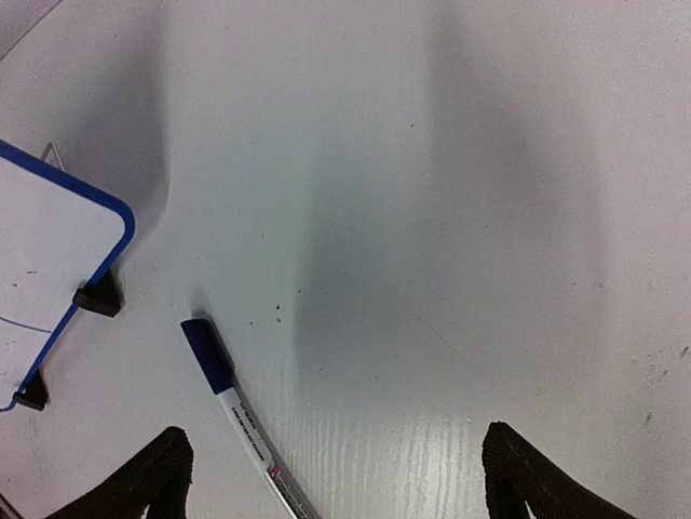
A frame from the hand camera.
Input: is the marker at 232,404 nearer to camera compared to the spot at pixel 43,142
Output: Yes
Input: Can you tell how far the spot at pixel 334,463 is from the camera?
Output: Roughly 160 mm from the viewpoint.
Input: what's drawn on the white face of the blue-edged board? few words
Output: a thin blue line
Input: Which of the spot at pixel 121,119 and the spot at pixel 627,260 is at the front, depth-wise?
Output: The spot at pixel 627,260, I think.
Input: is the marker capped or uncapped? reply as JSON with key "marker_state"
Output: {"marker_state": "capped"}
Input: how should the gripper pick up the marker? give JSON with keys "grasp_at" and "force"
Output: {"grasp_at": "middle of the barrel, jaws across its width", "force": "light to moderate"}
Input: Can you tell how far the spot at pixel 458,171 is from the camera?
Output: Somewhere near 150 mm.
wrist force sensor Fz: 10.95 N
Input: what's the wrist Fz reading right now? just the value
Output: 10.95 N
